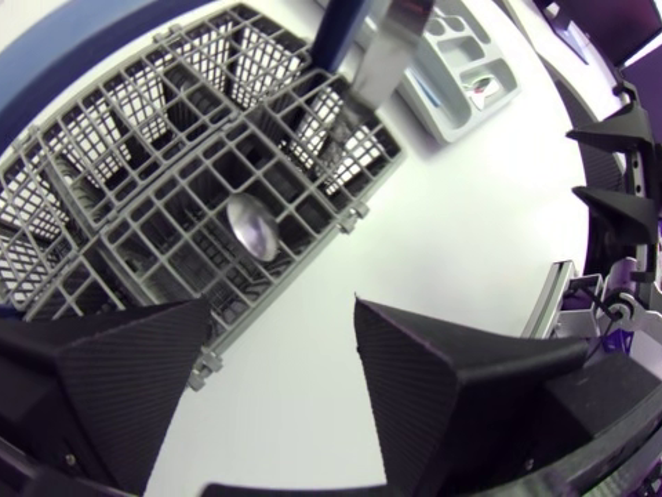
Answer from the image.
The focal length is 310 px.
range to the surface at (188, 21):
25 cm
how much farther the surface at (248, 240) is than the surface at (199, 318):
3 cm
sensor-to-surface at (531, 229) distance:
40 cm
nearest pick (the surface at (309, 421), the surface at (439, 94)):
The surface at (309, 421)
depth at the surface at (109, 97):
12 cm
